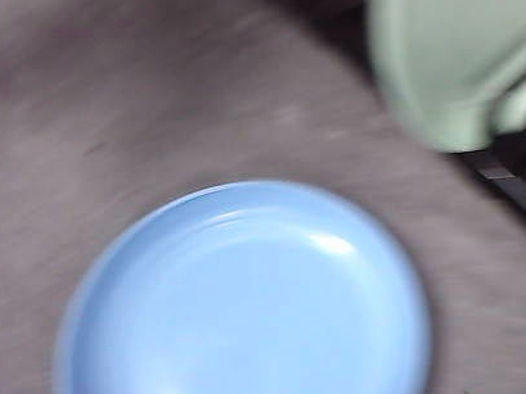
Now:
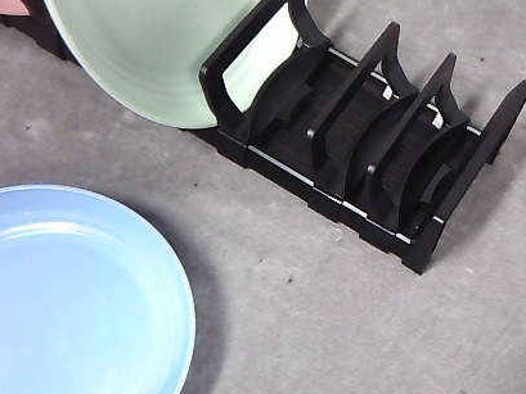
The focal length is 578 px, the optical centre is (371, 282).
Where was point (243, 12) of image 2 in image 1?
[525, 29]
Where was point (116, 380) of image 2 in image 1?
out of view
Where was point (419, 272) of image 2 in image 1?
out of view
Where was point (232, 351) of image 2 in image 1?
out of view
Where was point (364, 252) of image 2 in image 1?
out of view
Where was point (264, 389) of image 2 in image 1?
out of view
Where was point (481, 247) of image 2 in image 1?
out of view
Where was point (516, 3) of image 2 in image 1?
out of view
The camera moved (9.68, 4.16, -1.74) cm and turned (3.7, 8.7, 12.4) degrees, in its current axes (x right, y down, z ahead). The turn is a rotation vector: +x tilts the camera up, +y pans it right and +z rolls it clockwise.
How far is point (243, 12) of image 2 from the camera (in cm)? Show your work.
Match in image 1: (525, 29)
Lens distortion: small
Without the rotation = (525, 29) rotated by (-3.7, -8.7, -12.4) degrees = (381, 60)
Parallax in x = 381 - 243 = 138 px
Pixels from centre = 381 - 371 = 10 px
Depth = (focal length × move right - pixels from centre × move ahead) / parallax = (578 × 9.68 - 10 × (-1.74)) / 138 = (5595.04 - (-17.4)) / 138 = 5612.44 / 138 = 40.7 cm
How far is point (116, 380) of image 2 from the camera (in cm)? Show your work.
Match in image 1: out of view, so can't triangulate
Depth ≈ 34.8 cm
